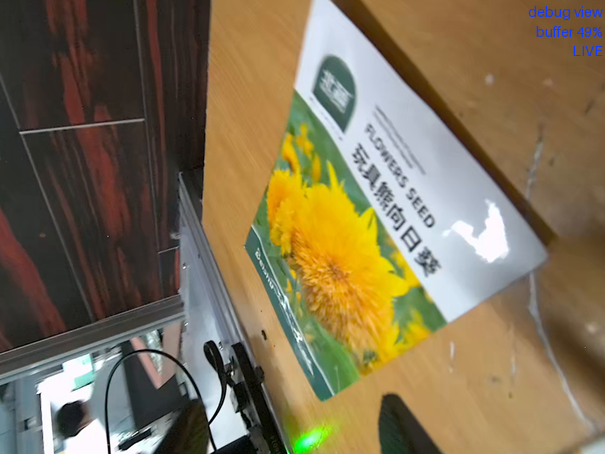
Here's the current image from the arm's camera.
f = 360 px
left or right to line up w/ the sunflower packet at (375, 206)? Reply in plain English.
With respect to the fingers, the sunflower packet at (375, 206) is located on the right.
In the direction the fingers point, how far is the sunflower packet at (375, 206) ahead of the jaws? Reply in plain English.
Ignoring sideways offset, the sunflower packet at (375, 206) is ahead of the fingertips along the gripper's pointing direction by 6.0 cm.
